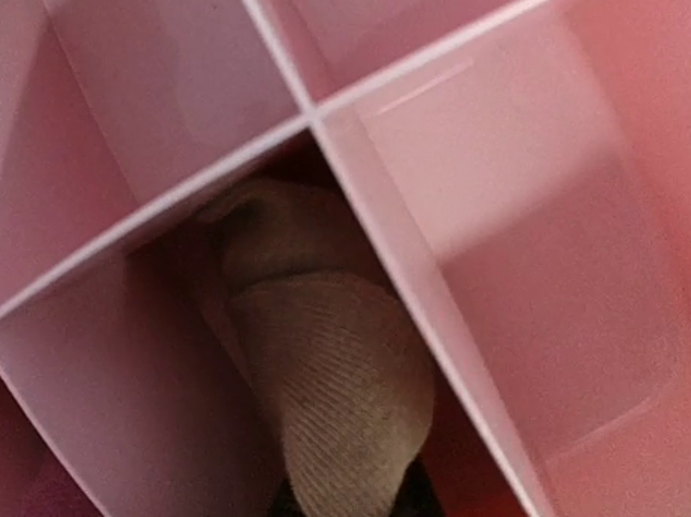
How much does the wrist need to advance for the fingertips to be even with the pink divided tray at x=535, y=30?
Answer: 5.2 centimetres
Before approaching the pink divided tray at x=535, y=30, how far must I move horizontally and vertically to be lined up?
Answer: 4.2 centimetres right and 7.7 centimetres up
